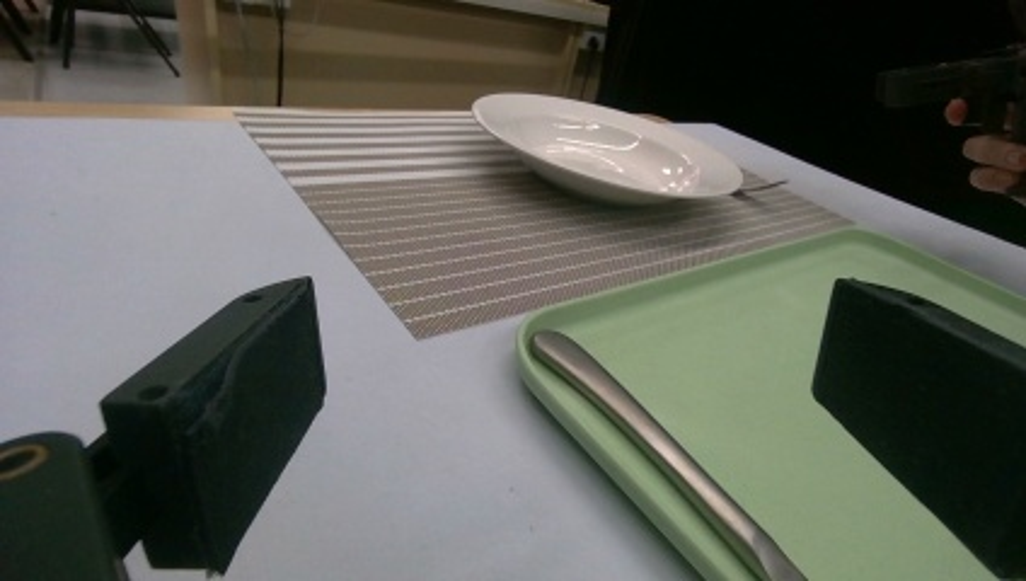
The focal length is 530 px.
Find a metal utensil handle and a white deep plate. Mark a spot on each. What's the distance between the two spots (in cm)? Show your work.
Metal utensil handle: pixel (557, 349), depth ≈ 21.2 cm
White deep plate: pixel (601, 151), depth ≈ 47.0 cm
Difference in the image plane ≈ 16.1 cm
Depth difference = 47.0 − 21.2 = 25.8 cm
Distance = √(difference in the image plane² + depth difference²) = √(16.1² + 25.8²) = 30.4 cm
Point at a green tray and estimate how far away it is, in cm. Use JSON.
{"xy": [702, 335], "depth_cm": 25.7}
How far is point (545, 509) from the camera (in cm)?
16.1
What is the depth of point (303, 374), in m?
0.086
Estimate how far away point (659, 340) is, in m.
0.247
